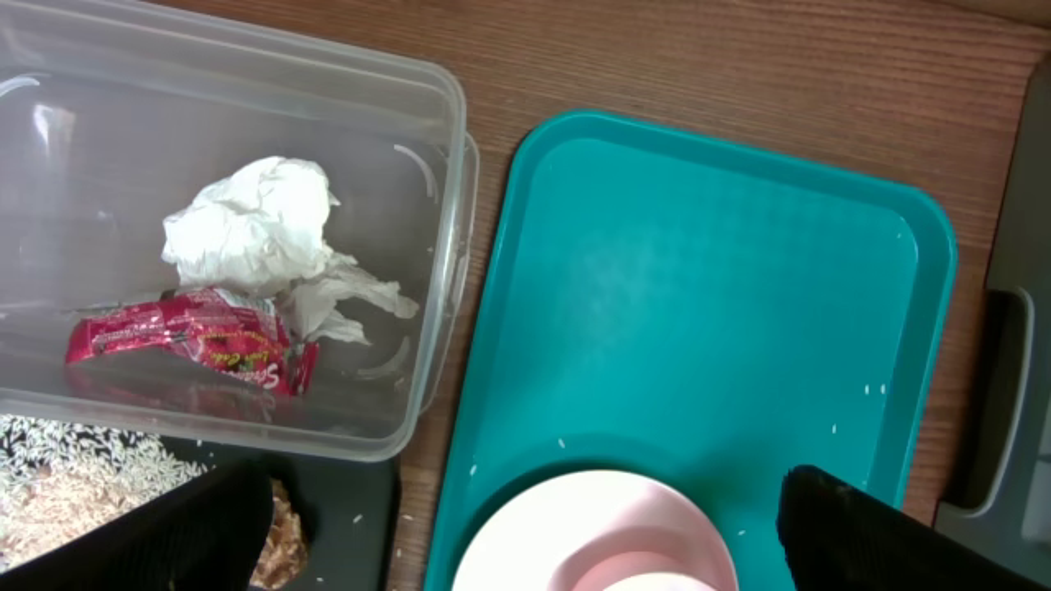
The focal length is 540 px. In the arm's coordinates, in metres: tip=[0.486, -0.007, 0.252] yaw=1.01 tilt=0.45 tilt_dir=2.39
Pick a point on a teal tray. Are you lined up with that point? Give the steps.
Teal tray: pixel (720, 279)
Spot straight below the gripper: (488, 343)
Error right in the image ≈ 0.155 m
Error up in the image ≈ 0.043 m
Image right, in the arm's axes = (cos(yaw), sin(yaw)) = (cos(1.01), sin(1.01)) = (0.532, 0.847)
Image up, in the arm's axes = (-sin(yaw), cos(yaw)) = (-0.847, 0.532)
Move = error right × image right + error up × image up = 0.155 × (0.532, 0.847) + 0.043 × (-0.847, 0.532) = (0.046, 0.154) m
Goal = tip + move = (0.486, -0.007) + (0.046, 0.154) = (0.532, 0.147) m
Length of the move = √(0.046² + 0.154²) = 0.161 m
Lined up (within 0.02 m)? 0.161 ≥ 0.02, so no
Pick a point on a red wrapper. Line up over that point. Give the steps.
Red wrapper: pixel (220, 329)
Spot straight below the gripper: (488, 343)
Error right in the image ≈ -0.145 m
Error up in the image ≈ 0.013 m
Image right, in the arm's axes = (cos(yaw), sin(yaw)) = (cos(1.01), sin(1.01)) = (0.532, 0.847)
Image up, in the arm's axes = (-sin(yaw), cos(yaw)) = (-0.847, 0.532)
Move = error right × image right + error up × image up = -0.145 × (0.532, 0.847) + 0.013 × (-0.847, 0.532) = (-0.088, -0.116) m
Goal = tip + move = (0.486, -0.007) + (-0.088, -0.116) = (0.398, -0.123) m
Length of the move = √((-0.088)² + (-0.116)²) = 0.146 m
Already lined up (within 0.02 m)? 0.146 ≥ 0.02, so no
